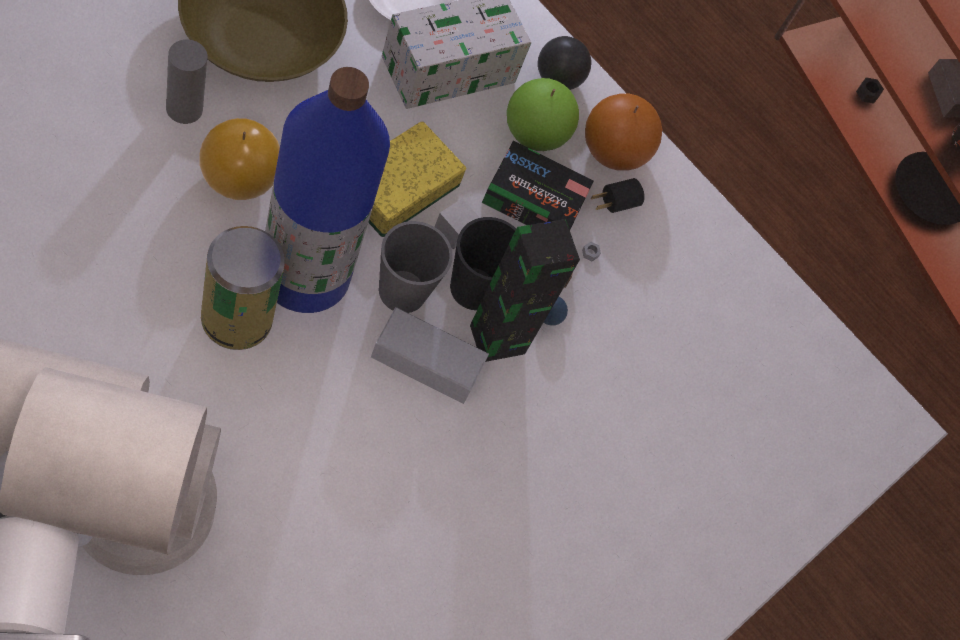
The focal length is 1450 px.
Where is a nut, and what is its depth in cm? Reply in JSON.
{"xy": [594, 249], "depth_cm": 146.0}
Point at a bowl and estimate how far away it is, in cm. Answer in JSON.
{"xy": [266, 34], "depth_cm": 148.8}
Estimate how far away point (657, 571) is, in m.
1.32
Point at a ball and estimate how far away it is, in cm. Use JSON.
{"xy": [565, 61], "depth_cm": 149.6}
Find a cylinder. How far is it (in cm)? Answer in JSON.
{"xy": [186, 81], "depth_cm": 136.2}
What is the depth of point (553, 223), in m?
1.23
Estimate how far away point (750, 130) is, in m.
2.50
